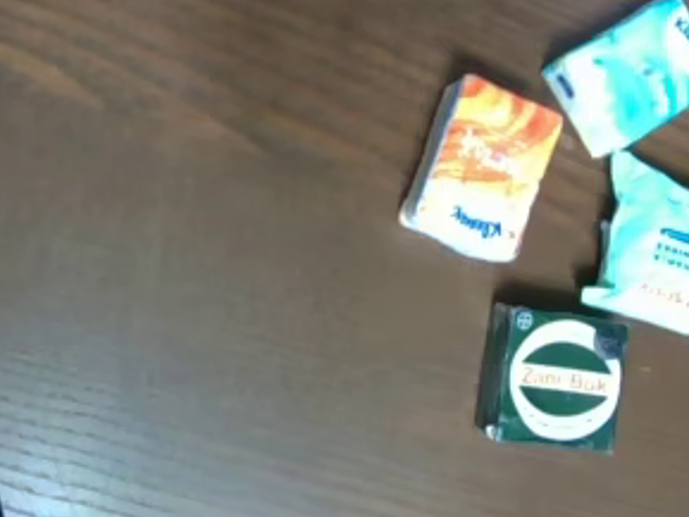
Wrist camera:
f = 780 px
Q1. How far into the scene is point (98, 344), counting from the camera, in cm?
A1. Approx. 34.4 cm

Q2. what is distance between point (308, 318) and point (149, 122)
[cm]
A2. Approx. 11.4 cm

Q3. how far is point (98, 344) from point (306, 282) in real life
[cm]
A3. Approx. 9.5 cm

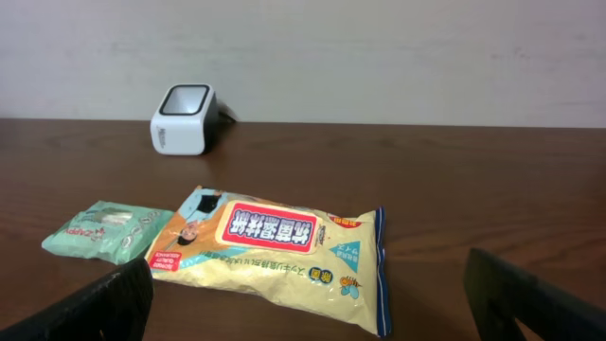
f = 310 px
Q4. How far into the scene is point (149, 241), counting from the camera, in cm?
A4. Approx. 29.9 cm

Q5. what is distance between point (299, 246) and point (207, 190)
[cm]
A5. Approx. 11.9 cm

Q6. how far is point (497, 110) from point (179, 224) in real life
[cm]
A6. Approx. 56.4 cm

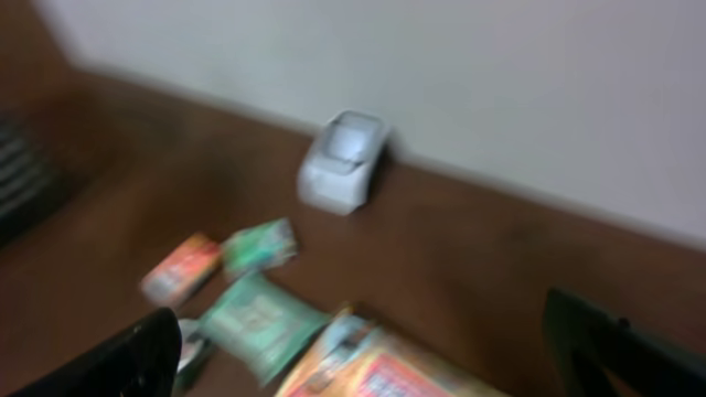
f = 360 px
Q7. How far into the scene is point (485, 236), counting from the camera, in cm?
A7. Approx. 48.8 cm

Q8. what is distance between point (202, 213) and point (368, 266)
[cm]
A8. Approx. 26.3 cm

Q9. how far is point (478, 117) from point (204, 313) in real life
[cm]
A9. Approx. 43.8 cm

